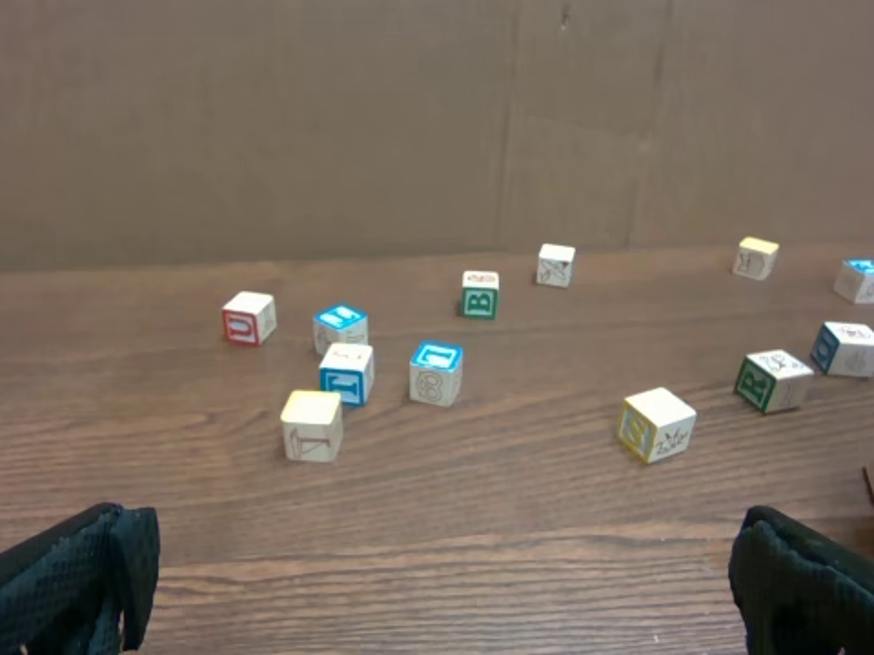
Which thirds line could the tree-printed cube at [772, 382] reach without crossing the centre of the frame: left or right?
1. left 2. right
2
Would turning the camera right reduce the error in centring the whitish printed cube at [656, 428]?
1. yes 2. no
1
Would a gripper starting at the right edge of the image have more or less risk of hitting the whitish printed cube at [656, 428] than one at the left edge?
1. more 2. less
1
